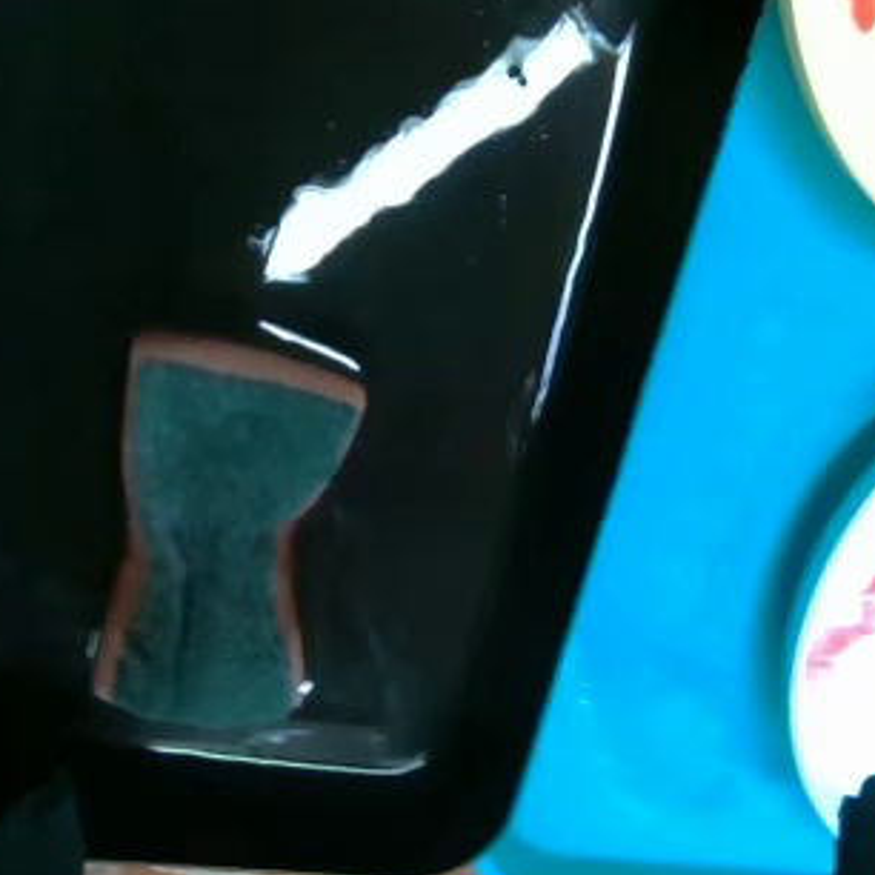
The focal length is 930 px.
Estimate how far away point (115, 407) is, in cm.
23.0
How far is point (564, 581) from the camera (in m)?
0.25
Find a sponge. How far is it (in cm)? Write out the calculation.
Pixel: (241, 416)
Edge pixels: (178, 725), (253, 349)
Span in the image = √((253 − 178)² + (725 − 349)²) = 383 px
Actual span ≈ 9.7 cm
Distance from the camera = focal length × actual span / span in the image = 930 × 9.7 / 383 = 23.6 cm
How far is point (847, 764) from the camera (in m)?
0.32
